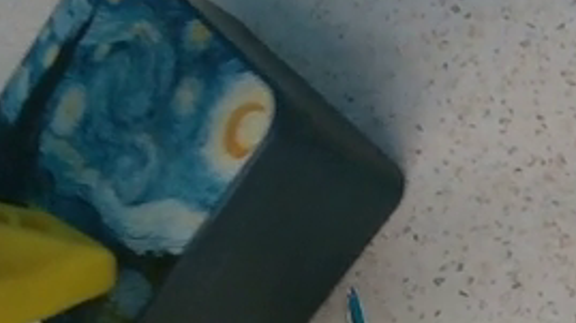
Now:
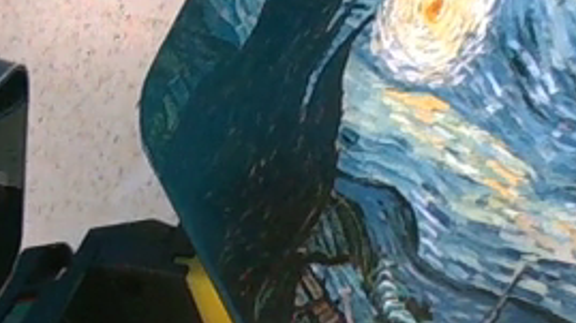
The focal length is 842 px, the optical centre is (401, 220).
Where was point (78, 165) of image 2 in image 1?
out of view
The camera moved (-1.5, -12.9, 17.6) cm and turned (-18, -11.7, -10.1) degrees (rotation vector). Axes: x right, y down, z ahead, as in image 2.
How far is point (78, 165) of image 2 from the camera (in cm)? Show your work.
In image 1: out of view, so can't triangulate
Depth by eye ≈ 35.6 cm
